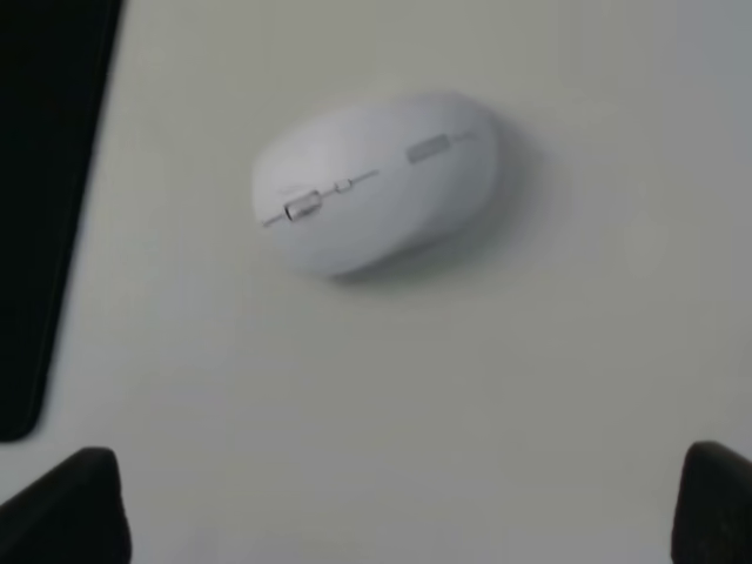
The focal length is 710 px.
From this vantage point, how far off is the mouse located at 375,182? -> In this image, the depth of the mouse located at 375,182 is roughly 27.1 centimetres.
